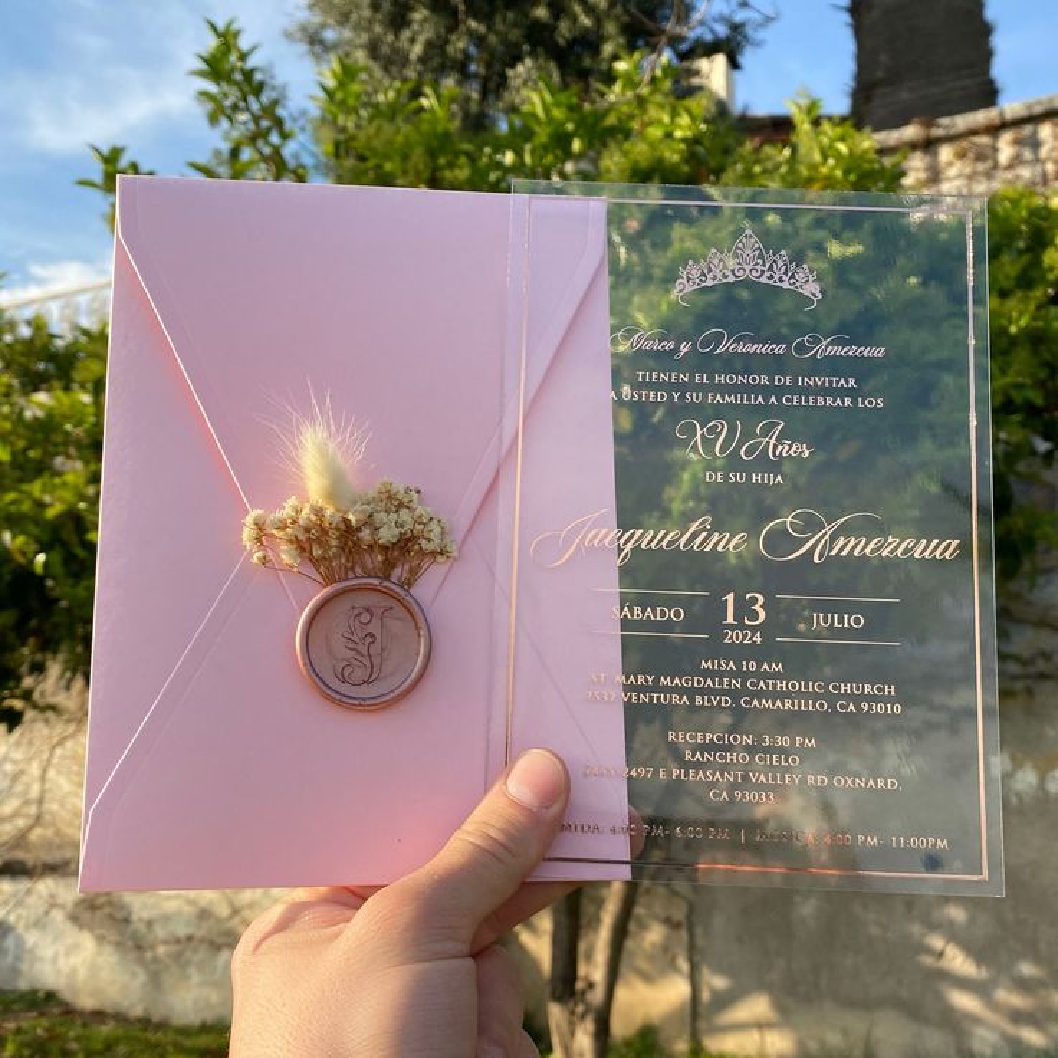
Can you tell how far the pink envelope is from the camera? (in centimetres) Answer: approx. 37.6cm
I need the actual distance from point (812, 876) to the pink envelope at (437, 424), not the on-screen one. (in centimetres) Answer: approx. 15.0cm
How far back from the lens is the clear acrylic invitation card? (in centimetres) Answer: approx. 37.1cm
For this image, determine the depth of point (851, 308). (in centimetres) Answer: approx. 37.8cm
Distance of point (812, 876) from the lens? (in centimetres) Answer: approx. 36.6cm
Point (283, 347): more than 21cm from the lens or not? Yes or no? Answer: yes
